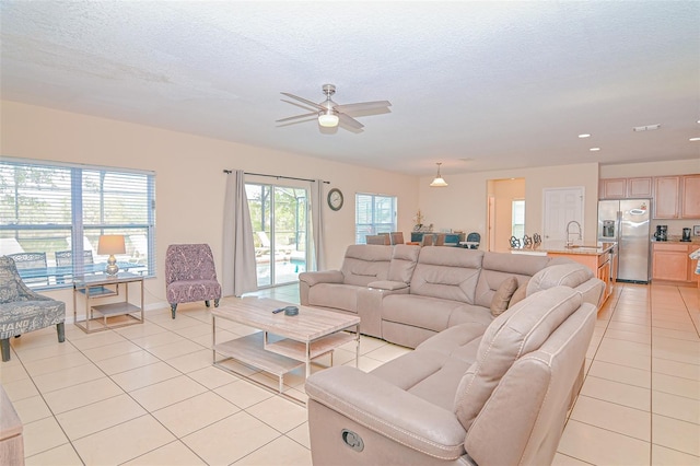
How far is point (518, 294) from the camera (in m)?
3.047
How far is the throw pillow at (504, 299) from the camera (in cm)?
325.0
